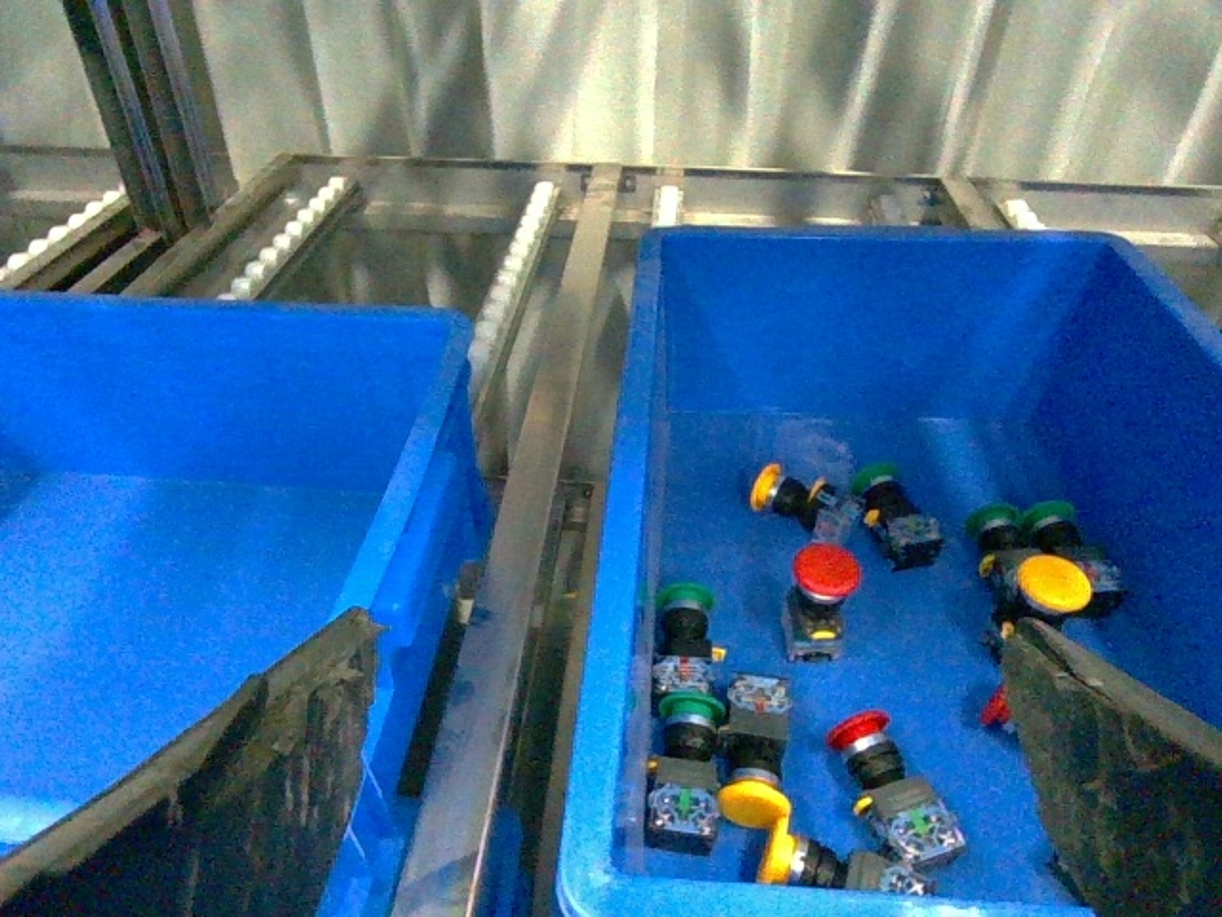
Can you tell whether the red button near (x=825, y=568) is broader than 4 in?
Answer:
nope
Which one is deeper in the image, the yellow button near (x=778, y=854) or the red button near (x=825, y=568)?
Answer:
red button
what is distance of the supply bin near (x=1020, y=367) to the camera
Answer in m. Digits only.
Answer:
0.634
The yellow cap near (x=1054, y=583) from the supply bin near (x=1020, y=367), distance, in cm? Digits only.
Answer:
23.8
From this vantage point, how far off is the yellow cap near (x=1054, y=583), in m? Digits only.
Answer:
0.467
